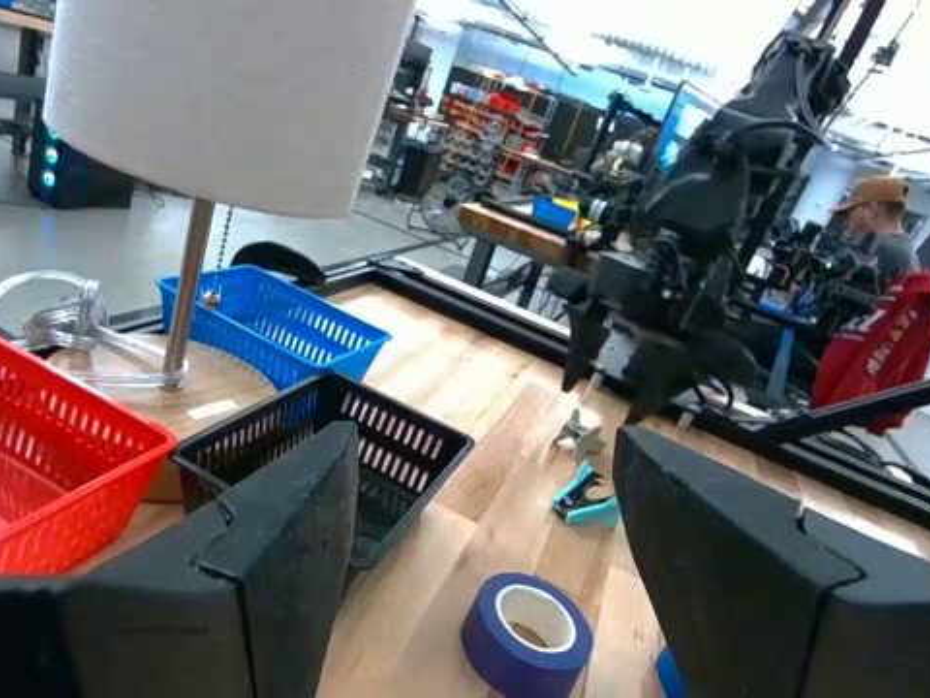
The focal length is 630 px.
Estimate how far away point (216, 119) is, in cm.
26.6
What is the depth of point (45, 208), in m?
3.218
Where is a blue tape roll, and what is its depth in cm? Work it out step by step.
Position in the image: (529, 667)
Edge pixels: (469, 610), (581, 667)
Size in pixels = √((581 − 469)² + (667 − 610)²) = 126 px
Physical size ≈ 6.0 cm
Distance from the camera = focal length × physical size ÷ size in pixels = 630 × 6.0 ÷ 126 = 30.0 cm
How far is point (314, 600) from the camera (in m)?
0.082
